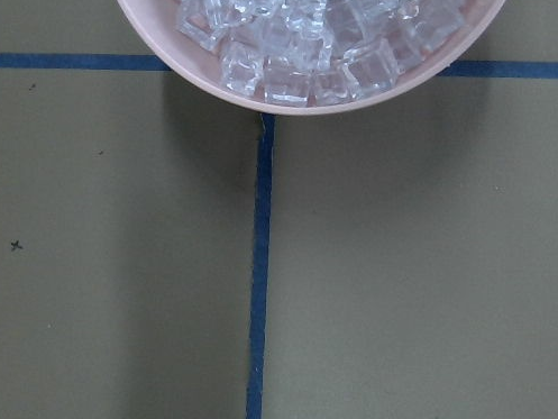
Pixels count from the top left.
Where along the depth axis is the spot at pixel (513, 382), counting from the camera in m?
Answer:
0.322 metres
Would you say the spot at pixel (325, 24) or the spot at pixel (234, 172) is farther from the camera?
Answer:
the spot at pixel (234, 172)
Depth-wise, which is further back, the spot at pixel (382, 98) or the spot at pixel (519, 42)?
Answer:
the spot at pixel (519, 42)
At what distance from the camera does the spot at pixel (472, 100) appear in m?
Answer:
0.323 metres
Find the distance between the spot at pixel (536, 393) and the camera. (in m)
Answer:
0.320 metres
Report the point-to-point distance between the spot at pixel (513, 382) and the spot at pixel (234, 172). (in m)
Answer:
0.221 metres
